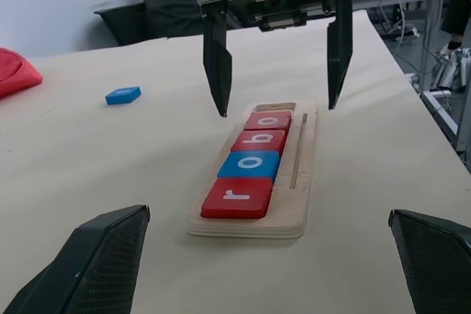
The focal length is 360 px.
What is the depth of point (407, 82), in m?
0.297
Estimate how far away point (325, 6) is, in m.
0.220
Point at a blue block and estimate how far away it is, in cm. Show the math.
Pixel: (254, 163)
Opposite edges: (224, 163), (278, 165)
Apparent span = sqrt((278 - 224)^2 + (165 - 163)^2) = 54 px
Physical span: about 3.0 cm
Distance = focal length * physical span / apparent span = 360 * 3.0 / 54 = 20.0 cm
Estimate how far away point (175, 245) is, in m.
0.164
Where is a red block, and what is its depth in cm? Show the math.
Pixel: (261, 119)
Opposite edges: (248, 119), (291, 121)
Apparent span = sqrt((291 - 248)^2 + (121 - 119)^2) = 43 px
Physical span: about 2.8 cm
Distance = focal length * physical span / apparent span = 360 * 2.8 / 43 = 23.4 cm
